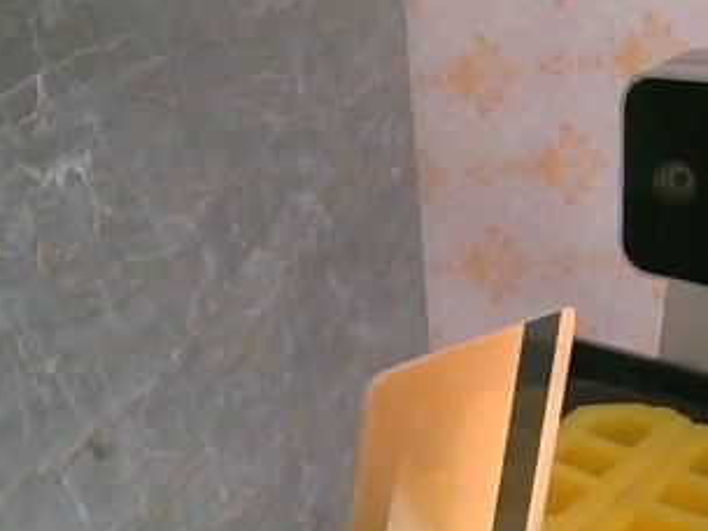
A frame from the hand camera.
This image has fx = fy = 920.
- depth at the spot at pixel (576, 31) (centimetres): 65.4
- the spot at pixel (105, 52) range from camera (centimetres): 35.5
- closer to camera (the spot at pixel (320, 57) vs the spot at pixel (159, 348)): spot at pixel (159, 348)
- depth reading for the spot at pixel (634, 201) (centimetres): 17.8
